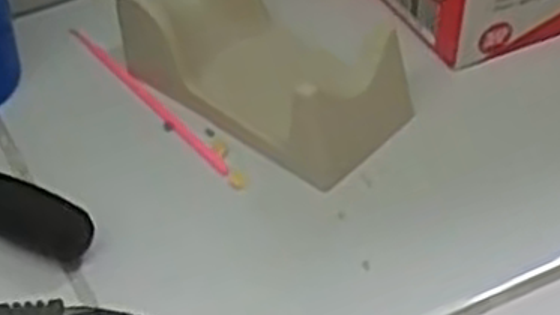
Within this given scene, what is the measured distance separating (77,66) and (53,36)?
1.8cm

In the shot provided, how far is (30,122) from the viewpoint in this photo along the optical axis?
0.356 m

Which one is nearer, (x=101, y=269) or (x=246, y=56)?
(x=101, y=269)

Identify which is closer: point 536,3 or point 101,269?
point 101,269

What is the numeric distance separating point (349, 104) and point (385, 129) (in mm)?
21

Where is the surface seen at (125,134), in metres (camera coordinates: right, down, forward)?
(-0.052, -0.008, 0.355)

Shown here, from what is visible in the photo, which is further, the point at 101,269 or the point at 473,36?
the point at 473,36

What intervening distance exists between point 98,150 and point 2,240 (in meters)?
0.051

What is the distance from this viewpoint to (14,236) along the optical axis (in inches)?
12.29

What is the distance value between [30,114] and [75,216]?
66mm

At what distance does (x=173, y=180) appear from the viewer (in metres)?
0.343

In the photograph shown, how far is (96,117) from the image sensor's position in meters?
0.359

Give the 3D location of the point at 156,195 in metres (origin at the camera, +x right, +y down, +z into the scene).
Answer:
(-0.039, 0.012, 0.338)

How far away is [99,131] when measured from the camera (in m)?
0.355

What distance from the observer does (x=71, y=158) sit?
0.345 m

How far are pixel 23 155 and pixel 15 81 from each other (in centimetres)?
3.5

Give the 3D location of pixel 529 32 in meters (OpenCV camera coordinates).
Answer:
(0.084, -0.042, 0.374)

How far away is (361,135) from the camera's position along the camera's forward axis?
335mm

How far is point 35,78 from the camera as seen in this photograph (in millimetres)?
371

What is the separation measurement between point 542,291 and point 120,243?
12.5 centimetres

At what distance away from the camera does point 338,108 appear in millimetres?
326
